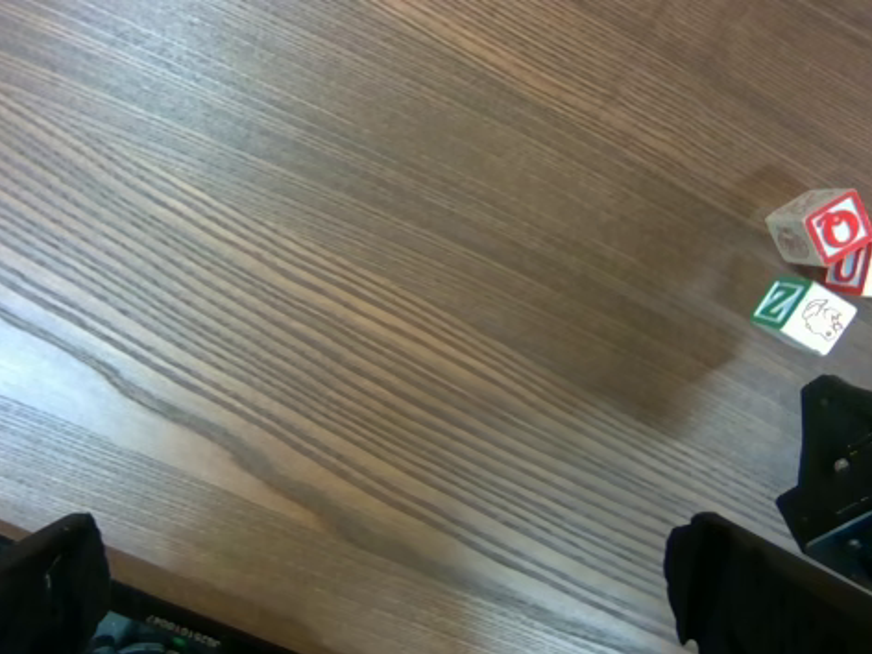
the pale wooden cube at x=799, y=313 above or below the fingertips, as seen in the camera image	above
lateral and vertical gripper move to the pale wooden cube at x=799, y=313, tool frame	right 20.9 cm, down 5.4 cm
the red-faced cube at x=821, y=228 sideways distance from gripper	right 21.5 cm
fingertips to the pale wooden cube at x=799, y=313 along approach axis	21.2 cm
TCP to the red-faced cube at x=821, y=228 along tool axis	22.4 cm
